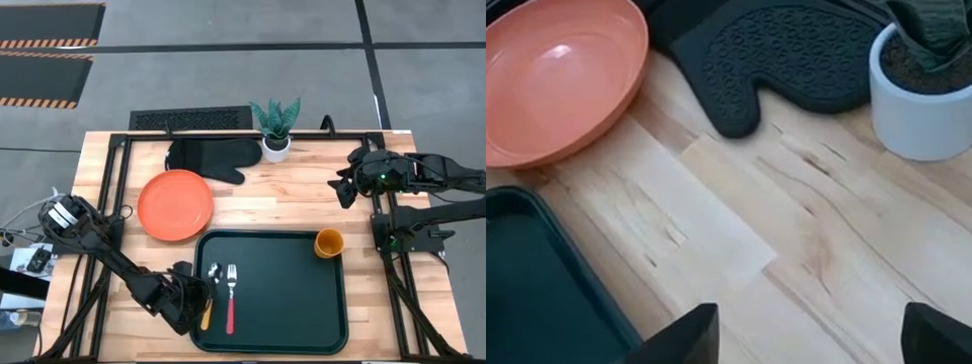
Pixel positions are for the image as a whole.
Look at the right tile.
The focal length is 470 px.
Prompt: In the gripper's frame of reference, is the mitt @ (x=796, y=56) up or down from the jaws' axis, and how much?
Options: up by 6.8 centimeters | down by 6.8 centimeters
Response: up by 6.8 centimeters

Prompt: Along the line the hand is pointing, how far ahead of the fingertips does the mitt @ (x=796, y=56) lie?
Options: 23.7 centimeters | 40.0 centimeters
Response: 40.0 centimeters

